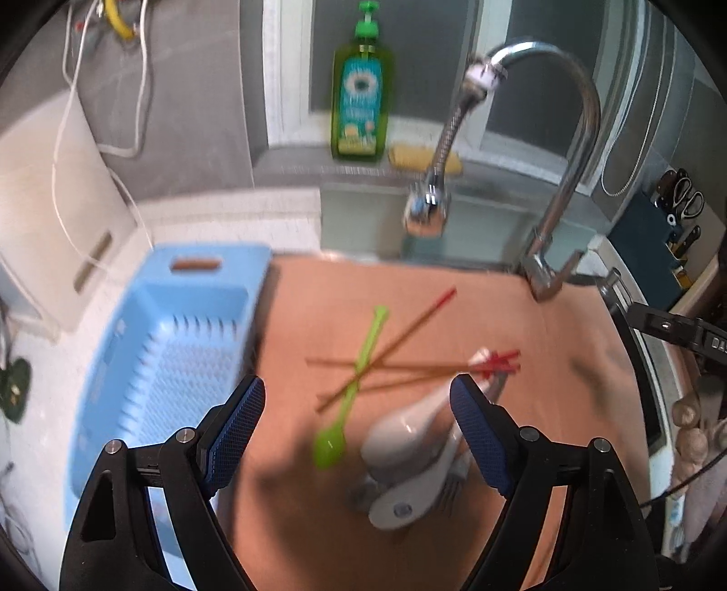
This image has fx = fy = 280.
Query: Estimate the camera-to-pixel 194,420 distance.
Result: 237 mm
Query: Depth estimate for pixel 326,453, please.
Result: 215 mm
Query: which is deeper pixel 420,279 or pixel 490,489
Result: pixel 420,279
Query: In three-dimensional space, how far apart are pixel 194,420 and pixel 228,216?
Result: 356 mm
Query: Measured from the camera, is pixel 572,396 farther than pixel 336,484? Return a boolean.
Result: true
